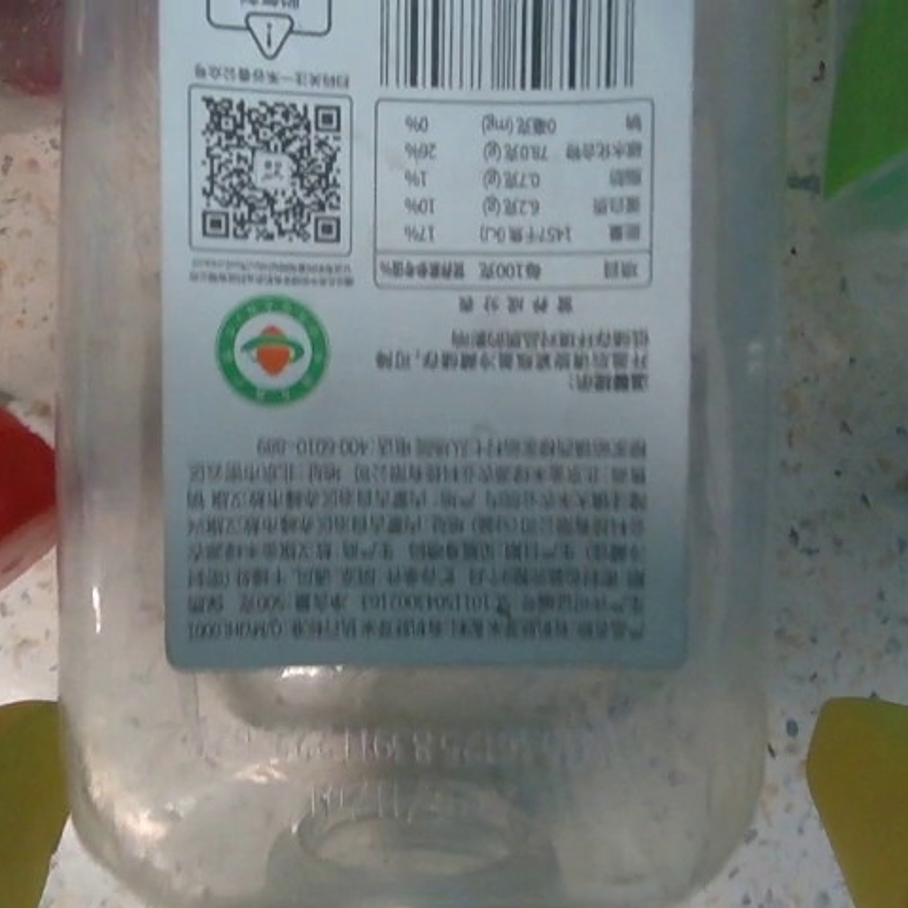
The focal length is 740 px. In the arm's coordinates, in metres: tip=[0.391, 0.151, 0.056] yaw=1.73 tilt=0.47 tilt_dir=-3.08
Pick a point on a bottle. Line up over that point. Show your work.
Bottle: at (415, 335)
Going straight down, the gripper lands at: (439, 736)
Gap right in the picture ≈ -0.002 m
Gap up in the picture ≈ 0.049 m
Picture right, in the arm's axes = (cos(yaw), sin(yaw)) = (cos(1.73), sin(1.73)) = (-0.159, 0.987)
Picture up, in the arm's axes = (-sin(yaw), cos(yaw)) = (-0.987, -0.159)
Move = gap right · picture right + gap up · picture up = -0.002 · (-0.159, 0.987) + 0.049 · (-0.987, -0.159) = (-0.048, -0.010) m
Goal = tip + move = (0.391, 0.151) + (-0.048, -0.010) = (0.343, 0.141) m
Distance to move = √((-0.048)² + (-0.010)²) = 0.049 m
Already lined up (within 0.02 m)? 0.049 ≥ 0.02, so no
